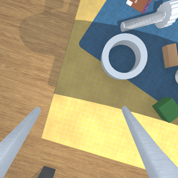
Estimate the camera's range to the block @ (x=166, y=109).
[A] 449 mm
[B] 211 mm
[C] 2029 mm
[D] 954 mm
B
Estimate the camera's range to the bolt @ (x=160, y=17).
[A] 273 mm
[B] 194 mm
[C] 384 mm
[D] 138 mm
B
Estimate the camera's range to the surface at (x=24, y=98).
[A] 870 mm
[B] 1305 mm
A
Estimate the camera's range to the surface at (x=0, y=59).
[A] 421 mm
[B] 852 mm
B
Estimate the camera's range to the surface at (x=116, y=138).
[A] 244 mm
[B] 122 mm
A
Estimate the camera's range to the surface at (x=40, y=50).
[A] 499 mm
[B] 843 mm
B
